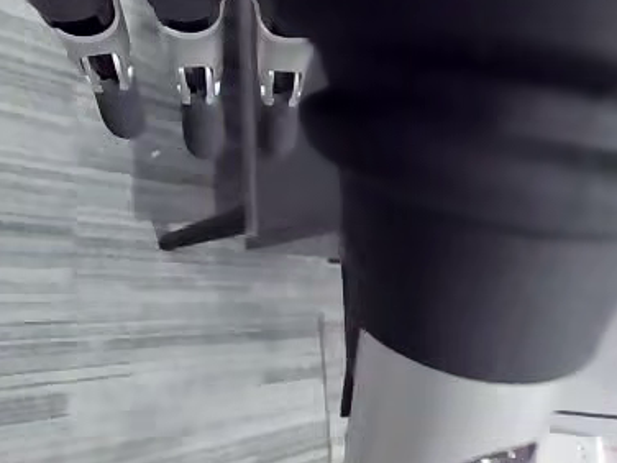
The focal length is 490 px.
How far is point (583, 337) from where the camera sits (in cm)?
6.8

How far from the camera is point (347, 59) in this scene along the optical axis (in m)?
0.064

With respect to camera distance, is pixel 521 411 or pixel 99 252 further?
pixel 99 252

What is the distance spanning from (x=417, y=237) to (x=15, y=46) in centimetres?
71.3

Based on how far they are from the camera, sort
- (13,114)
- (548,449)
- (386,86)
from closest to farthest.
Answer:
(386,86)
(13,114)
(548,449)

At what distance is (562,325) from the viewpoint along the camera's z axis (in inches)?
2.54

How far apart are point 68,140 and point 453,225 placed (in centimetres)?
69.8

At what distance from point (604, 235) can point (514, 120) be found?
0.017m

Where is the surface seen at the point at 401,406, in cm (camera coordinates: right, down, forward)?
(1.3, 2.5, 7.2)

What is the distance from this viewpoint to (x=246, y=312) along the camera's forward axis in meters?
0.850

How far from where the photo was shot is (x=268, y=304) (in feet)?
2.902

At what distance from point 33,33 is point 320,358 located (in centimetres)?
71.4

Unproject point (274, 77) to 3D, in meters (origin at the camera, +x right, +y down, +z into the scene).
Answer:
(-0.009, -0.042, 0.135)

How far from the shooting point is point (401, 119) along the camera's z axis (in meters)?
0.061

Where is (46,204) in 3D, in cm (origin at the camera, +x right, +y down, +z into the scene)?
(-33.9, -3.5, 63.3)

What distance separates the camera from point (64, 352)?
0.640 meters

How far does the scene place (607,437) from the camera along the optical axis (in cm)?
76.4

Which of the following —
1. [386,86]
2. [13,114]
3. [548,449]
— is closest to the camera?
[386,86]

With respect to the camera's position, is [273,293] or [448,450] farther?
[273,293]

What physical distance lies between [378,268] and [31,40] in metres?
0.719

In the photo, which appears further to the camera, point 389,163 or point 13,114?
point 13,114

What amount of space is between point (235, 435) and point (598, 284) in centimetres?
82.9

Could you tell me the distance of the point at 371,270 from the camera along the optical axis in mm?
74
